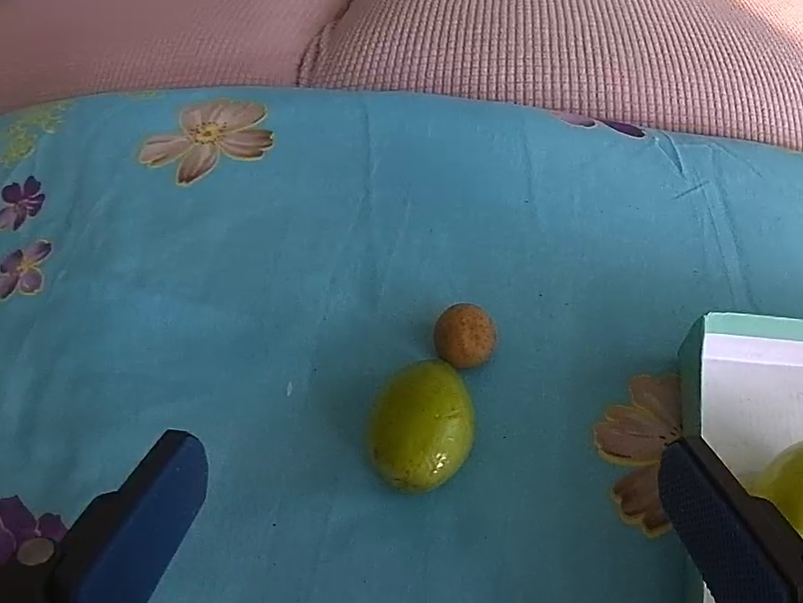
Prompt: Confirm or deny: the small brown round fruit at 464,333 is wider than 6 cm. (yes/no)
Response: No.

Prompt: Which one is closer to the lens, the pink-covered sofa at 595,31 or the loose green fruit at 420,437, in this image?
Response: loose green fruit

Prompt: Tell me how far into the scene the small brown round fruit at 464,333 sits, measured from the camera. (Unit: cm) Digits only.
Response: 21.6

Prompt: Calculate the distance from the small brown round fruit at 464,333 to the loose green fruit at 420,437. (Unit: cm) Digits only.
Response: 5.1

